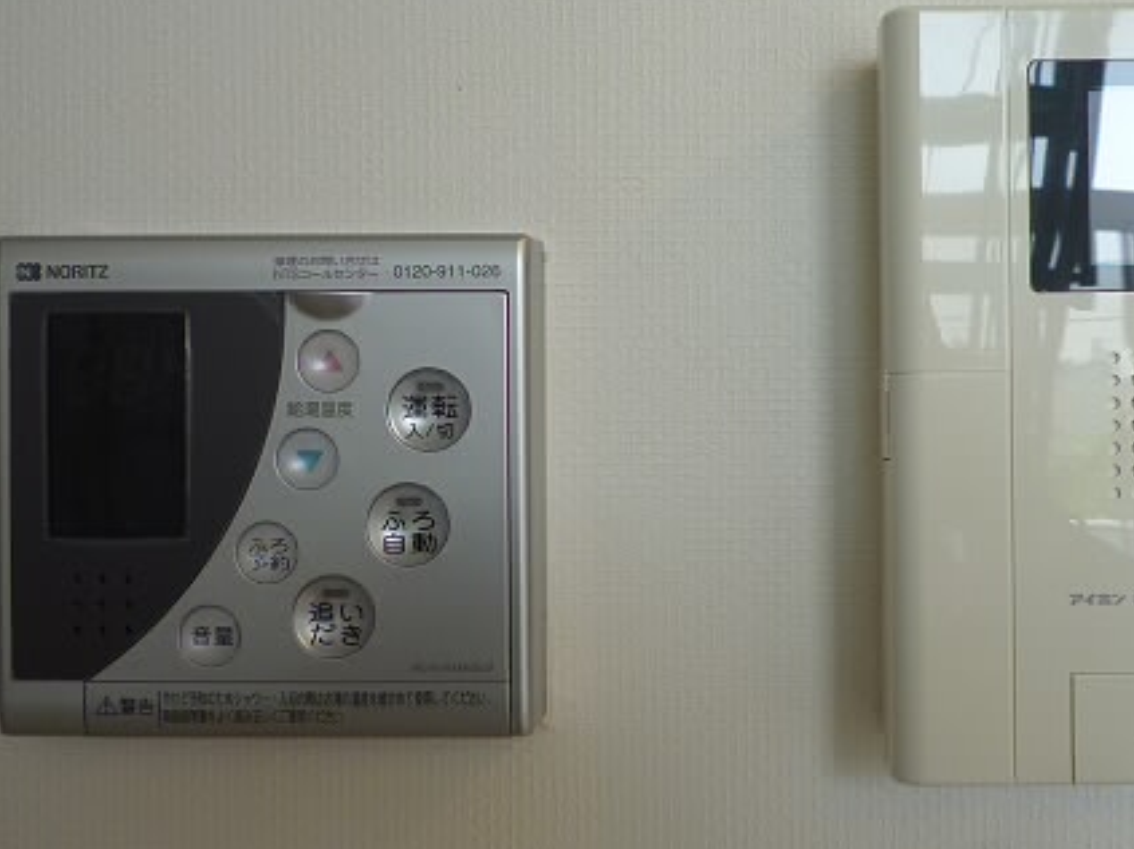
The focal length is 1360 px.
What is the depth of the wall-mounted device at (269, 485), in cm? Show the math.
Endpoints: (0, 485), (543, 485)
Actual size ≈ 13.5 cm
Size in the image = 543 − 0 = 543 px
Distance = focal length × actual size / size in the image = 1360 × 13.5 / 543 = 33.8 cm
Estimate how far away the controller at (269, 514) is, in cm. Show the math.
Endpoints: (0, 481), (544, 481)
Actual size ≈ 13.6 cm
Size in the image = 544 − 0 = 544 px
Distance = focal length × actual size / size in the image = 1360 × 13.6 / 544 = 34.0 cm
